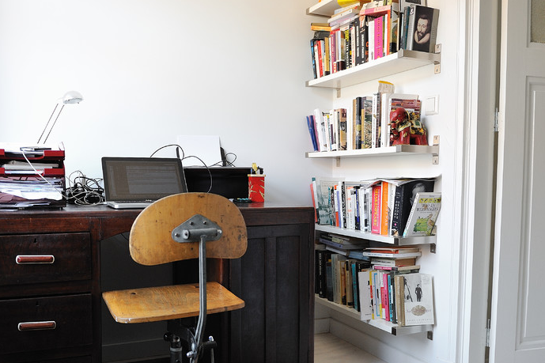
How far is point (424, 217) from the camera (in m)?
2.406
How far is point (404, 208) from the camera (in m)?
2.434
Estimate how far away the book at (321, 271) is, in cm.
301.8
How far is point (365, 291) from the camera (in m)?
2.613
